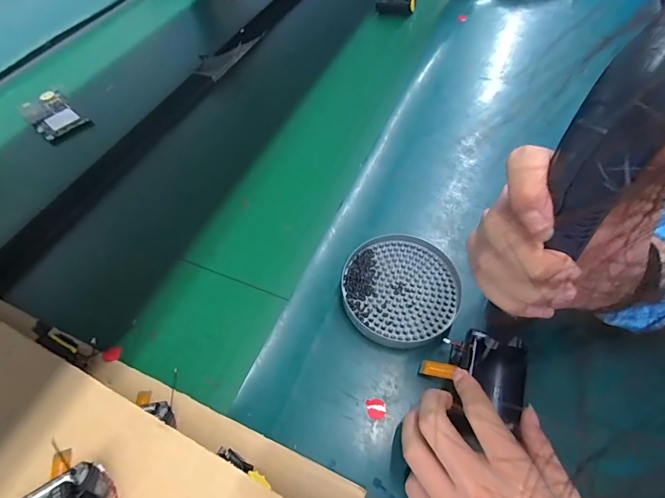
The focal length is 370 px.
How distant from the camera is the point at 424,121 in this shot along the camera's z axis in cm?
51.1

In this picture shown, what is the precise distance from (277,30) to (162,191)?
55.2cm

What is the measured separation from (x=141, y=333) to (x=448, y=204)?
14.09 inches

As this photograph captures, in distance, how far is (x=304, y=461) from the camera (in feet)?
0.94

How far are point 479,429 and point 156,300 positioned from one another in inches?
12.61

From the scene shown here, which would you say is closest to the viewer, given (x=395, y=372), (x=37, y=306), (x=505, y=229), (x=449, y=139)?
(x=505, y=229)

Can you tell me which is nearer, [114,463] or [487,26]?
[114,463]

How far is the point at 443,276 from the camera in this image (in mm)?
371

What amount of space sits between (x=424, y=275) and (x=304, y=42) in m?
0.79

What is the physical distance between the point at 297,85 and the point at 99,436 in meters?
0.84

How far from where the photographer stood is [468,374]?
0.28 m

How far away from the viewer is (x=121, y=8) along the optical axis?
0.75 meters

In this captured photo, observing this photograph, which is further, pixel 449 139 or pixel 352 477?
pixel 449 139

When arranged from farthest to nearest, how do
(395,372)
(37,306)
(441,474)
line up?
(37,306) → (395,372) → (441,474)

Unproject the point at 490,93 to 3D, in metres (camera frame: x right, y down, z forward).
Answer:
(0.233, -0.229, 0.545)

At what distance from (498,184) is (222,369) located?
376 millimetres

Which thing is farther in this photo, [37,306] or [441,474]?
[37,306]

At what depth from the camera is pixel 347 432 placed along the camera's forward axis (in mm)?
301

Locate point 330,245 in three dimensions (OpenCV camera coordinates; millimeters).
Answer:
(-2, -3, 402)

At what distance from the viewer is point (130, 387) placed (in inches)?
12.98

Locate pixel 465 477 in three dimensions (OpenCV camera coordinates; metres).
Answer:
(0.083, 0.143, 0.230)

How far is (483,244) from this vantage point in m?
0.22

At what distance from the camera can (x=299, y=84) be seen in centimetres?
91.1
